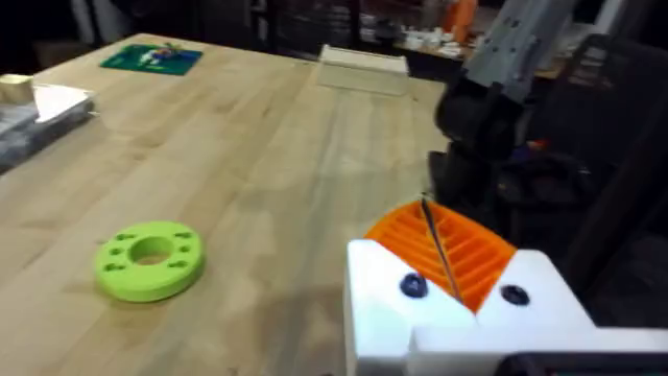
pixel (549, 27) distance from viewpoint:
369 millimetres
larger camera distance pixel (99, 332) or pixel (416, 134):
pixel (416, 134)
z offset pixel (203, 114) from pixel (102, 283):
311 millimetres
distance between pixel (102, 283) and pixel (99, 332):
41 millimetres
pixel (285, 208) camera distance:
451 millimetres
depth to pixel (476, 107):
401 millimetres
